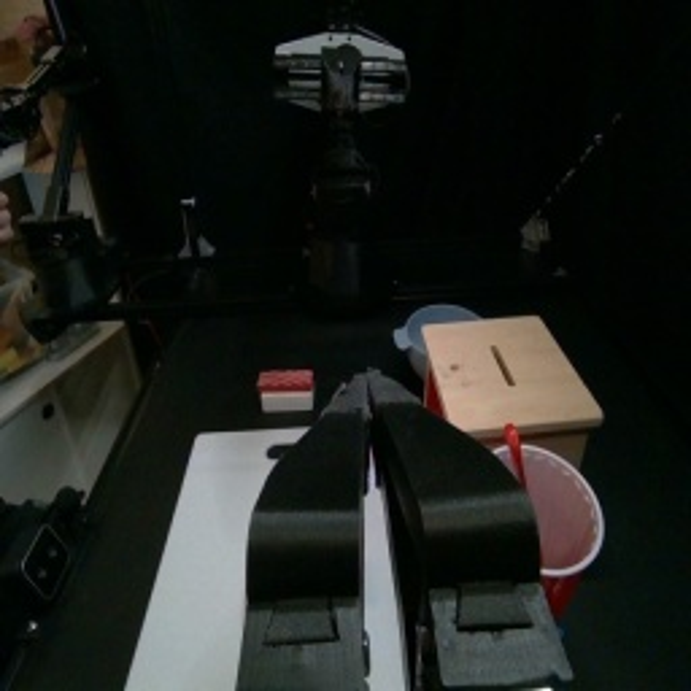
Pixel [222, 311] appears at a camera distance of 29.0 in.
